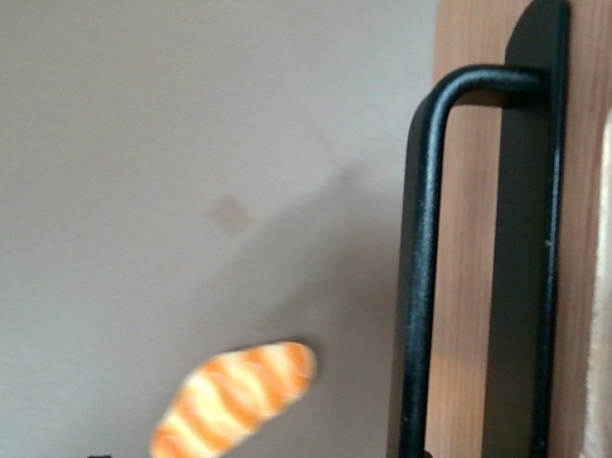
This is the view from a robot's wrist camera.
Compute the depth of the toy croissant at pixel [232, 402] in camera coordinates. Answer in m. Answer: 0.378
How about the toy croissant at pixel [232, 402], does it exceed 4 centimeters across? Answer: yes
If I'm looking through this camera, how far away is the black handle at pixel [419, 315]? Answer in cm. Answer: 12.6
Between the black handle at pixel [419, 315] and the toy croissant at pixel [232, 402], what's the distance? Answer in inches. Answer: 10.9
